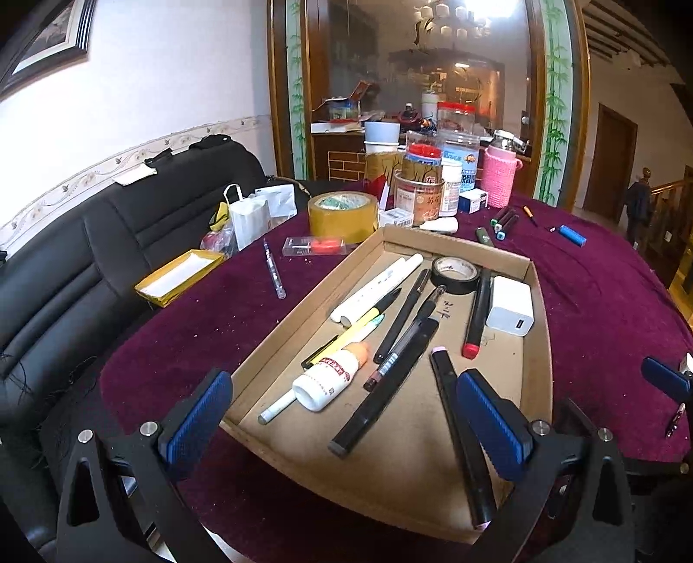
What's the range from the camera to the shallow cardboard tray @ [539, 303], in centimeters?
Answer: 21.0cm
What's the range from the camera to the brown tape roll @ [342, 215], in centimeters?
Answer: 36.0cm
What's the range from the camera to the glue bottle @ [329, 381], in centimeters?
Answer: 17.3cm
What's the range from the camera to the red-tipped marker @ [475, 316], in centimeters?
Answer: 23.1cm
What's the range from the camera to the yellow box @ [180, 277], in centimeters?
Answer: 79.8cm
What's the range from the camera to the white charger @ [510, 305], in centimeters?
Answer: 22.0cm
